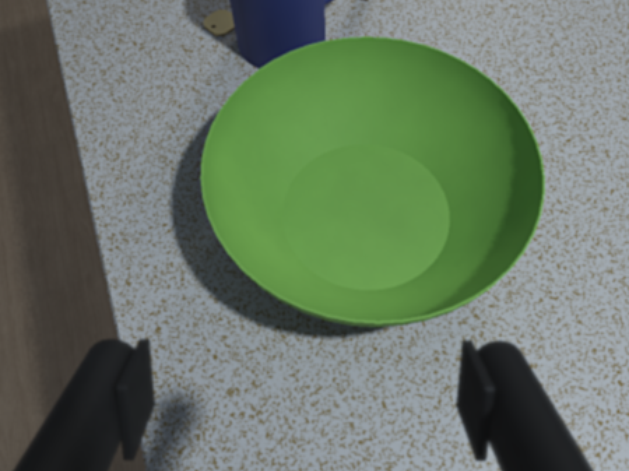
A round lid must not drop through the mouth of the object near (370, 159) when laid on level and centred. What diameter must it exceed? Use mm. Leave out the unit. 209
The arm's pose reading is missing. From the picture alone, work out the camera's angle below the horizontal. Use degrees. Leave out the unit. 63
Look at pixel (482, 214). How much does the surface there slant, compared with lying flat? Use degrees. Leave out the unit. 47
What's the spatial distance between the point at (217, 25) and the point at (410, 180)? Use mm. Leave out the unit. 229
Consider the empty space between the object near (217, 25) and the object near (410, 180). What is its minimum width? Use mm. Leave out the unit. 127
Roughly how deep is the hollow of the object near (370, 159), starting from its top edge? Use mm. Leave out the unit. 67
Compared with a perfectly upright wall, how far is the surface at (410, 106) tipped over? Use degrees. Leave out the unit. 40
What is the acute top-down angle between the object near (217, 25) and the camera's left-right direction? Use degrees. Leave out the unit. 45
